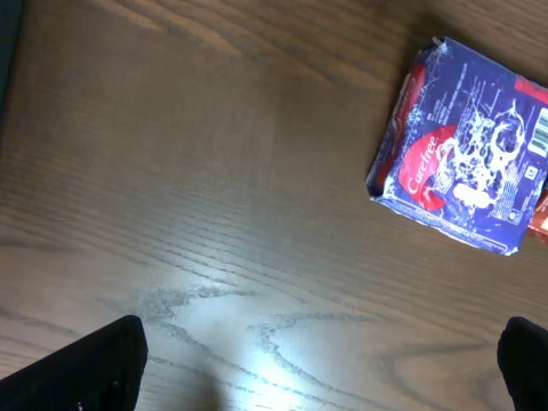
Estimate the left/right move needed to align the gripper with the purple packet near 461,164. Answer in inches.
3.8 inches right to line up with the purple packet near 461,164.

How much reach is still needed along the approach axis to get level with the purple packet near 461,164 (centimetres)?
Around 17.3 centimetres forward.

